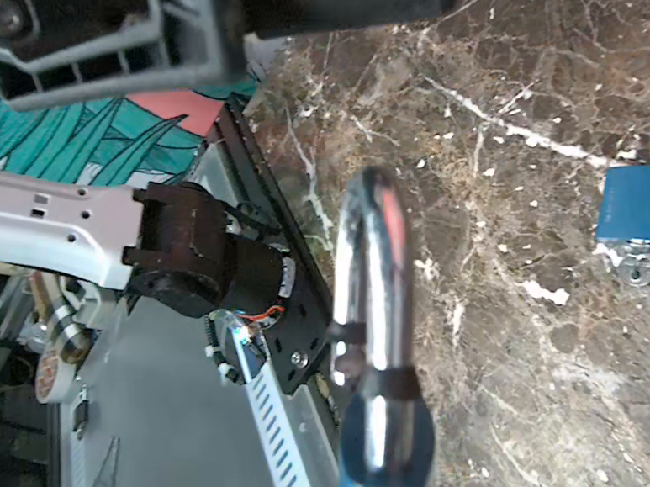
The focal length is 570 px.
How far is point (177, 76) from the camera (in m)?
0.079
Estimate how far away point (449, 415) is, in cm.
36.3
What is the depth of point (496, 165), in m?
0.395
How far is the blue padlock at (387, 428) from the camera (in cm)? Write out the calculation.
Real span ≈ 1.2 cm
Edge pixels: (339, 429), (434, 428)
Span in pixels = √((434 − 339)² + (429 − 428)²) = 95 px
Distance = focal length × real span / span in pixels = 570 × 1.2 / 95 = 7.2 cm
